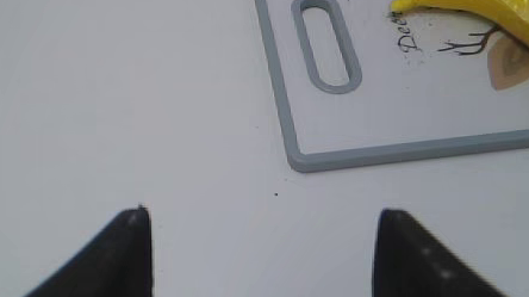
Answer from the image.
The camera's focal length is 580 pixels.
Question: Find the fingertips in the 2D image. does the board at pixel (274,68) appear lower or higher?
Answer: higher

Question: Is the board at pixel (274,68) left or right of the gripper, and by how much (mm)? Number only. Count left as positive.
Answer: -12

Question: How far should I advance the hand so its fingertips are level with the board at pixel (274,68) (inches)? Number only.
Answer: 12.6

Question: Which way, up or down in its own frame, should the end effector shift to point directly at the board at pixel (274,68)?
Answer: down

